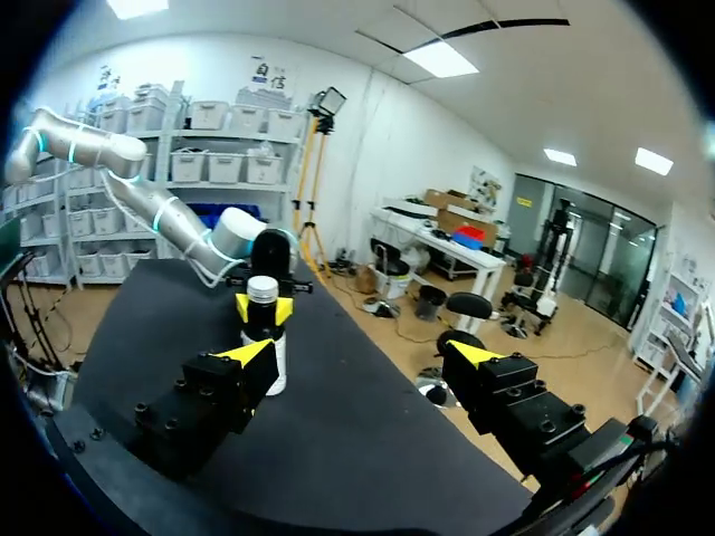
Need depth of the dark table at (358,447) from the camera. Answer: 27.0 cm
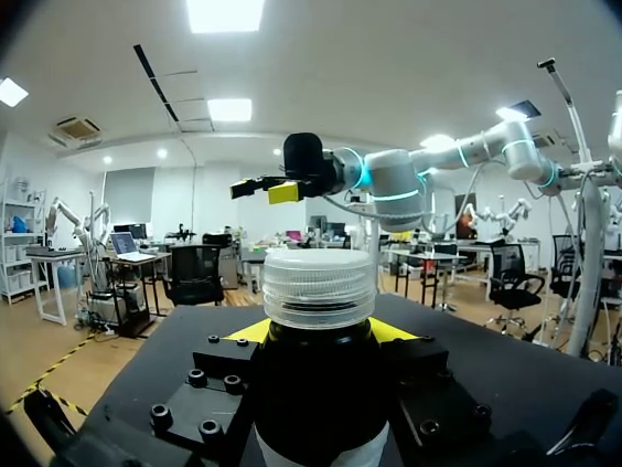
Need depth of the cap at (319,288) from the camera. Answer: 7.6 cm
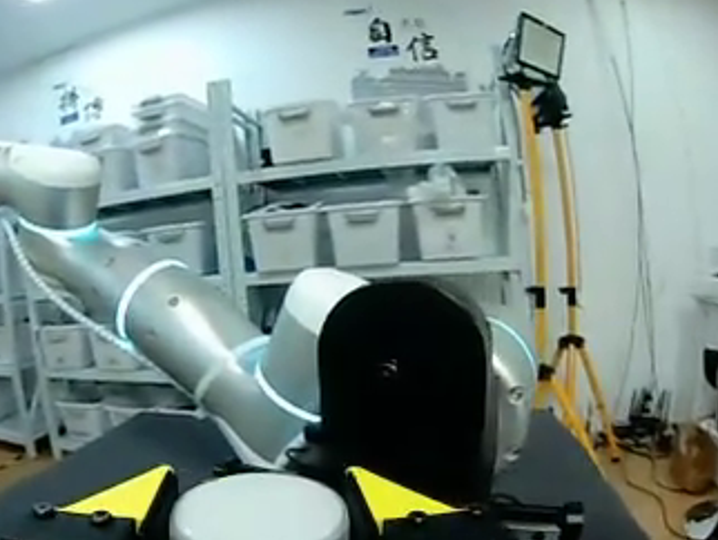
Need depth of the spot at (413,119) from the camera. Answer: 181.4 cm
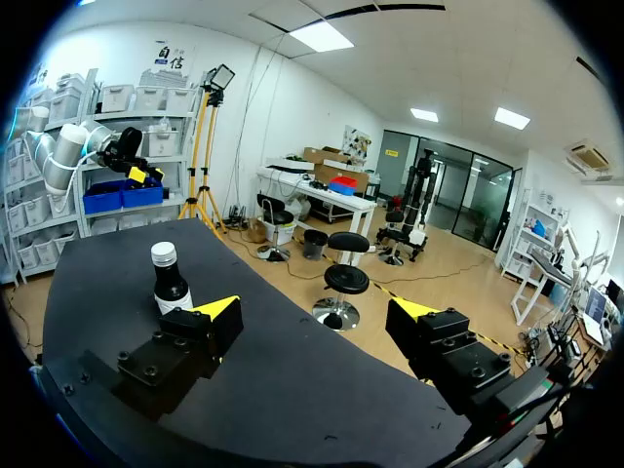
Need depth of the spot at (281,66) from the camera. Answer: 228.6 cm
